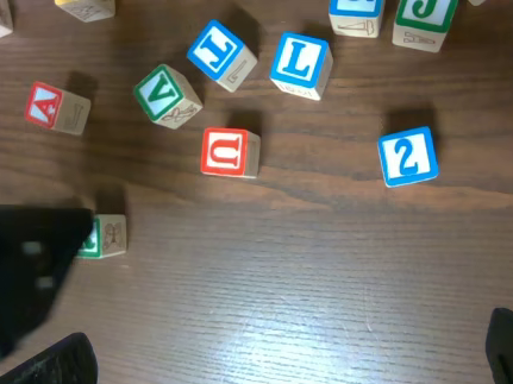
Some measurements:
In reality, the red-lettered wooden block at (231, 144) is 3.7 cm wide.
